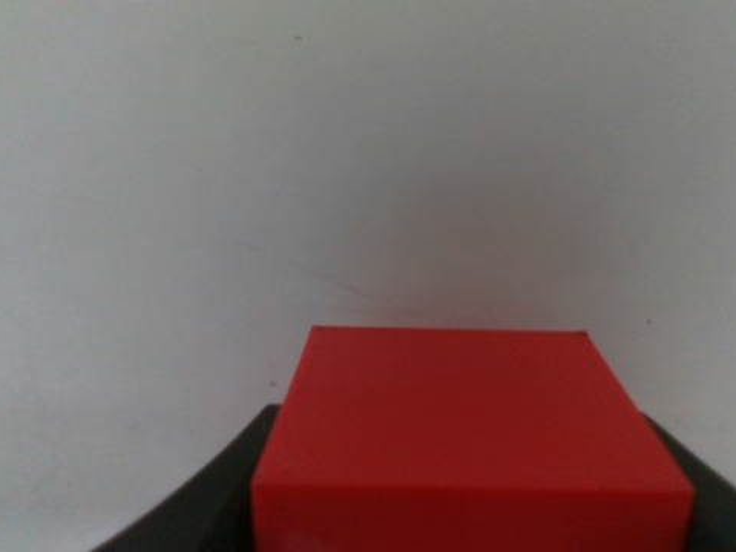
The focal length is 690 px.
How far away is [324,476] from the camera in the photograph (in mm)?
85

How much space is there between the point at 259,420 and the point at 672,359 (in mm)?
92

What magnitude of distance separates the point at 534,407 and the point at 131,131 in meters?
0.096

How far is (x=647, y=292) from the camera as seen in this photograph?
14.5cm

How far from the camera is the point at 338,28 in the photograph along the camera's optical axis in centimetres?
13.5

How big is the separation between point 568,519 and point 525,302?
0.069 meters

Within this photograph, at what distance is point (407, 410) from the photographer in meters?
0.102

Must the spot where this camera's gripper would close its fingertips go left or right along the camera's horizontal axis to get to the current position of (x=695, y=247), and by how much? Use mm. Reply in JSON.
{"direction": "right", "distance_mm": 54}

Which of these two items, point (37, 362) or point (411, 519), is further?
point (37, 362)

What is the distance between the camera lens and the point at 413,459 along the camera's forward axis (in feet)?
0.291

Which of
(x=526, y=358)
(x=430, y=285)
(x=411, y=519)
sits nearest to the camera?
(x=411, y=519)

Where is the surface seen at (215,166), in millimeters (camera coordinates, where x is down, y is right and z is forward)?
(-22, -31, 145)

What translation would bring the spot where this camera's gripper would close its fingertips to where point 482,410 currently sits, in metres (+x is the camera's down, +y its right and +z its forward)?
(-0.011, 0.003, -0.015)

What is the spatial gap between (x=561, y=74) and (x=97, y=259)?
104 mm

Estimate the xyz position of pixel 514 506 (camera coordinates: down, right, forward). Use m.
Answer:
(0.028, 0.018, 0.084)

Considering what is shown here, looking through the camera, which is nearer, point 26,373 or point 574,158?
point 574,158

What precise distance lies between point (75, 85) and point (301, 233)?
5.3 cm

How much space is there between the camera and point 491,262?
0.480ft

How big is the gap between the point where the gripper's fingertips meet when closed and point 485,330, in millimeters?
40

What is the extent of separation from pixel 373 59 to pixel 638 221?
0.063 metres

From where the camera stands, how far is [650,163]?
0.451 ft

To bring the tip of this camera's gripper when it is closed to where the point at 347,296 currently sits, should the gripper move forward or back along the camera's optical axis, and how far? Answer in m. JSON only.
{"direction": "forward", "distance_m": 0.033}

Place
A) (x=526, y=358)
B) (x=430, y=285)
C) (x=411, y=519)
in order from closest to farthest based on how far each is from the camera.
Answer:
(x=411, y=519) → (x=526, y=358) → (x=430, y=285)

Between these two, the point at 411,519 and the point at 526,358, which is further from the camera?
the point at 526,358

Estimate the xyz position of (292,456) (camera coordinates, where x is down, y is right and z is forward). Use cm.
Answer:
(2.3, -1.0, 8.9)

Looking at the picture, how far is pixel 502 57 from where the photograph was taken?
134 millimetres

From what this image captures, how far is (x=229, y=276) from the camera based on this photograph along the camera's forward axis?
152mm
